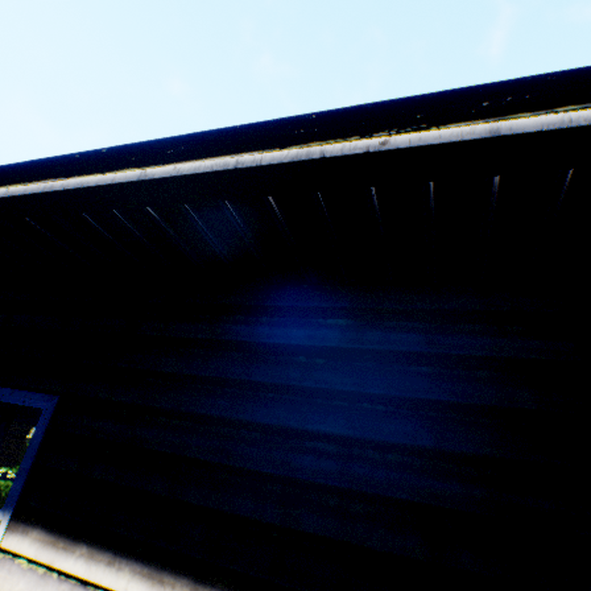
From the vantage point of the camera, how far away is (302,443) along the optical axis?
92.2 inches

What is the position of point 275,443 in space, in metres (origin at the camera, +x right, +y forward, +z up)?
(-0.12, 2.38, -0.81)

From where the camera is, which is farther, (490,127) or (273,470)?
(273,470)

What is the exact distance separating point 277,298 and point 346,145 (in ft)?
4.60

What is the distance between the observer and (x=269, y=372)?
8.45 feet

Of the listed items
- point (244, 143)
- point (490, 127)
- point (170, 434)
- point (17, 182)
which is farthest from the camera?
point (170, 434)

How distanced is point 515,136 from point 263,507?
2.01 metres

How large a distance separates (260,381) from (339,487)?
27.9 inches

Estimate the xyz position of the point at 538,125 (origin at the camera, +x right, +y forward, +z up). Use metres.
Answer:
(0.74, 1.35, 0.53)

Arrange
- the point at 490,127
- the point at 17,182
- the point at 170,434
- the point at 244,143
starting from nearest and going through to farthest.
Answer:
the point at 490,127
the point at 244,143
the point at 17,182
the point at 170,434

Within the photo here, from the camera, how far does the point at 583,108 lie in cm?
133

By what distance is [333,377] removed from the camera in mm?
2457

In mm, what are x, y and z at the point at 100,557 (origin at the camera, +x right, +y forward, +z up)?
(-1094, 2361, -1455)

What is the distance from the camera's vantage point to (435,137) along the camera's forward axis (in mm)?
1445

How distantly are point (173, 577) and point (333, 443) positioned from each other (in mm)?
1064

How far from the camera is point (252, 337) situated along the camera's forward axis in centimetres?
272

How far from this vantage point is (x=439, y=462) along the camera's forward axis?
2139 mm

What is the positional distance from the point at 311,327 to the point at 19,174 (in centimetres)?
185

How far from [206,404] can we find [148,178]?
1.43 metres

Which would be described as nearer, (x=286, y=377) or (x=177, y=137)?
(x=177, y=137)

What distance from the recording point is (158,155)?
1.77 m

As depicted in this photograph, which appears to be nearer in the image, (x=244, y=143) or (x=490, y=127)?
(x=490, y=127)

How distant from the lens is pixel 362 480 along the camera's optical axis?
2.19 meters
